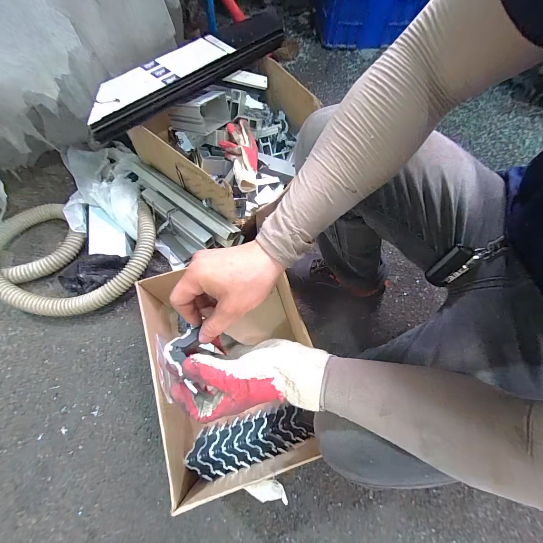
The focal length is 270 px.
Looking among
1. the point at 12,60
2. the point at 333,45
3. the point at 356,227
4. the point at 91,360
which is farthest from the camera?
the point at 333,45

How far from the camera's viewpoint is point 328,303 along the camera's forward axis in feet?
2.507

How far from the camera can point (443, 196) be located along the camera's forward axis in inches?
14.51

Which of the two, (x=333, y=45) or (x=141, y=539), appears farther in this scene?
(x=333, y=45)

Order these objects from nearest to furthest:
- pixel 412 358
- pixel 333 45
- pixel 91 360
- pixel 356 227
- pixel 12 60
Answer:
pixel 412 358 < pixel 356 227 < pixel 12 60 < pixel 91 360 < pixel 333 45

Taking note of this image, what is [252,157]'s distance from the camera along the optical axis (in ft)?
2.497

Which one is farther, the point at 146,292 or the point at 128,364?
the point at 128,364

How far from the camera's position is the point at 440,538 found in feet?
1.832

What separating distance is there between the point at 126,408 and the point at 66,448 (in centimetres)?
13.9

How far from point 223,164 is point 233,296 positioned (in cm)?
64.5

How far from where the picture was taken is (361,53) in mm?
1290

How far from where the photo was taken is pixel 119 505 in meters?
0.562

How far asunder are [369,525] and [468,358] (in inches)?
18.89

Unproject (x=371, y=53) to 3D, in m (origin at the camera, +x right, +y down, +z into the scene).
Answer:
(0.472, -1.031, 1.288)

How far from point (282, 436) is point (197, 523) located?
0.241 m

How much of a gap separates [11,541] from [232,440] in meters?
0.485

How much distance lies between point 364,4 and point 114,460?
179.6 cm

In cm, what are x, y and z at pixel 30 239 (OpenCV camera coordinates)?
(-71.1, -9.3, 80.2)

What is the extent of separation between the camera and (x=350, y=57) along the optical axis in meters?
1.274

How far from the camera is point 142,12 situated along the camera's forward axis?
2.218 feet

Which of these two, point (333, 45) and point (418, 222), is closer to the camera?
point (418, 222)

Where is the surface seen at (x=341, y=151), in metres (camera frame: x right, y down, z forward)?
(0.069, -0.119, 0.269)

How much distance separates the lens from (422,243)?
0.416 metres
